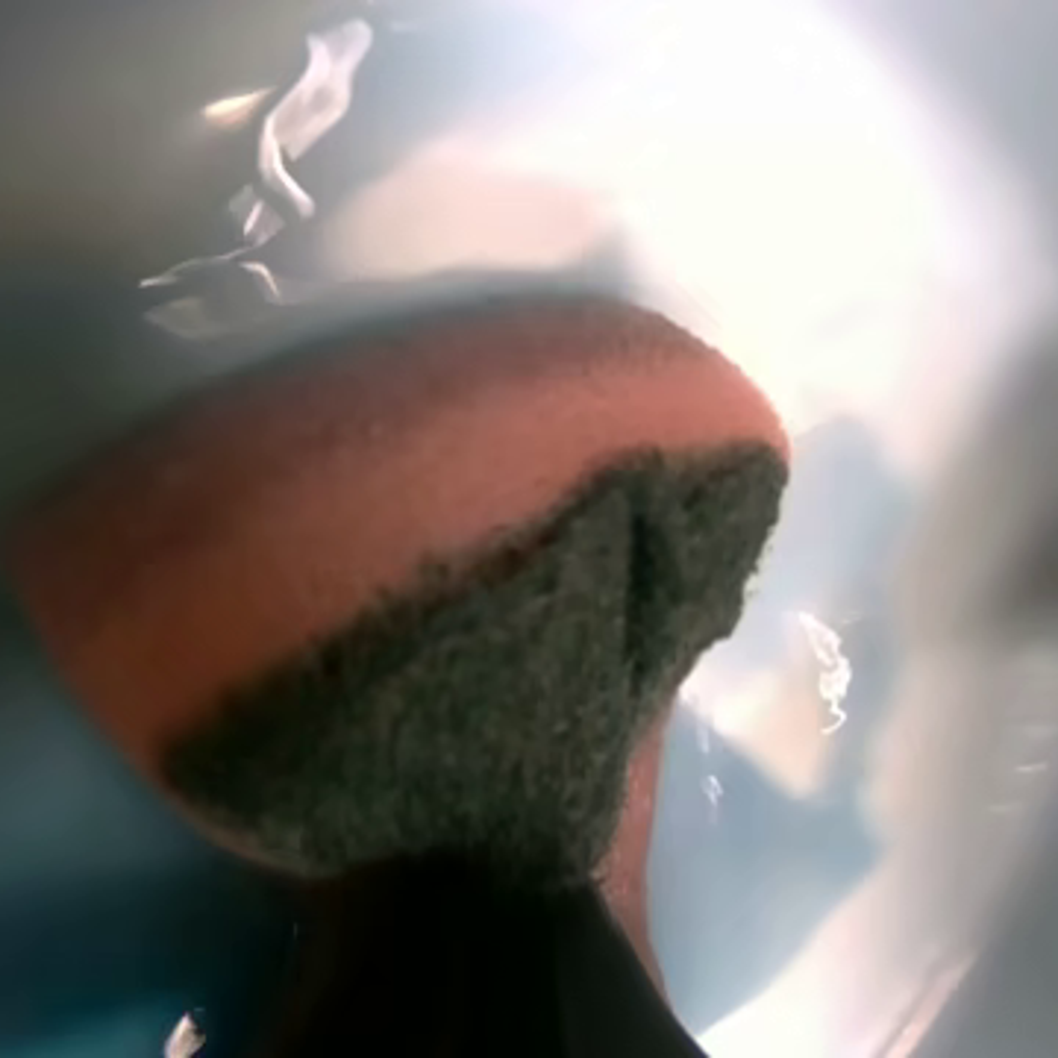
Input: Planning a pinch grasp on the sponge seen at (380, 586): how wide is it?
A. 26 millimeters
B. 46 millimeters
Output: B.
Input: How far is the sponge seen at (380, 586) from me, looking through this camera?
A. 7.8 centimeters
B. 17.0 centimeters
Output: A.
